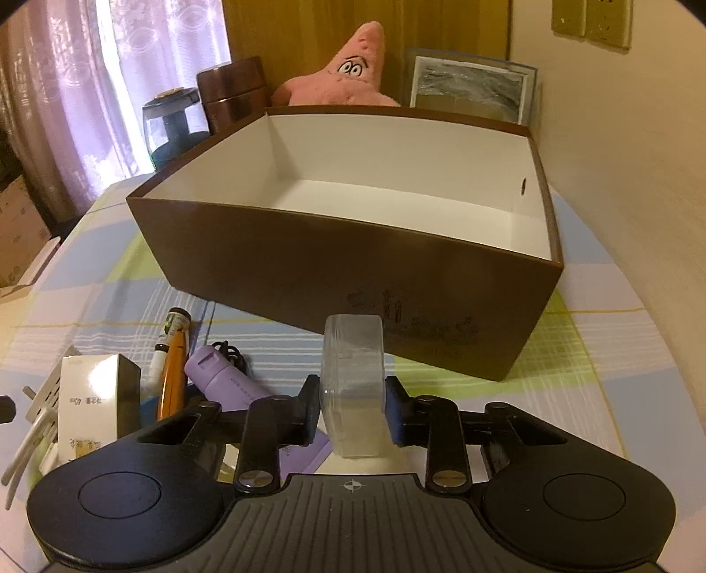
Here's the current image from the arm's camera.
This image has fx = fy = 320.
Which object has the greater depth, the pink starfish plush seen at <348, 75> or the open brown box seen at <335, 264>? The pink starfish plush.
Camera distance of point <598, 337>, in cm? 24.2 centimeters.
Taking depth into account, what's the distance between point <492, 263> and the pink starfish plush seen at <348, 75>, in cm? 41.8 centimeters.
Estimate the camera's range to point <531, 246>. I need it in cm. 22.2 centimeters.
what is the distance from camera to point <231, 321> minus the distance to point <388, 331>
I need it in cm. 5.9 centimeters.
